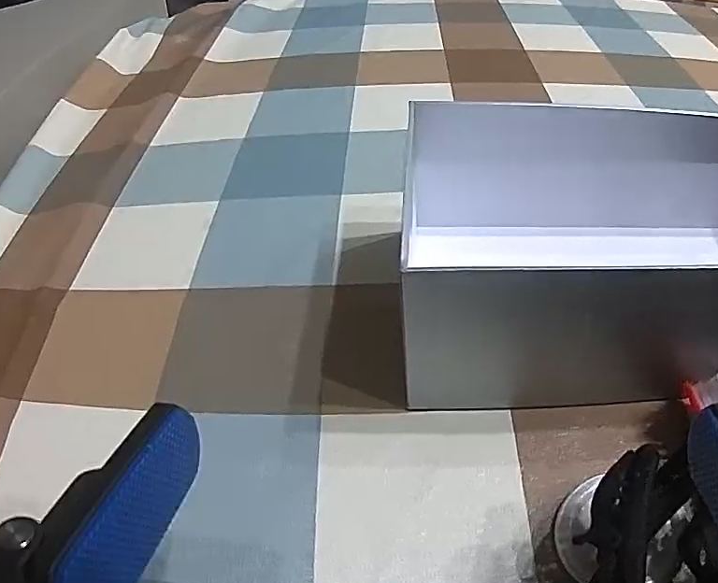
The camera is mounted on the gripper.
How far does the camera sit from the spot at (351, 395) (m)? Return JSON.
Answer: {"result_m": 0.200}
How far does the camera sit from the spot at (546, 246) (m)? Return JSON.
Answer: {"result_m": 0.242}
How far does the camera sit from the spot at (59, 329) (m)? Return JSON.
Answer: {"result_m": 0.232}
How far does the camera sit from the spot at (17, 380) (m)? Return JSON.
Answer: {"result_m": 0.213}
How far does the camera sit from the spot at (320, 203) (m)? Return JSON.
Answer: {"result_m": 0.279}
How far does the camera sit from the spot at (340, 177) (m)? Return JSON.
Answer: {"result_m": 0.294}
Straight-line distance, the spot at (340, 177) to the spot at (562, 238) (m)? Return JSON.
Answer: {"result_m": 0.117}
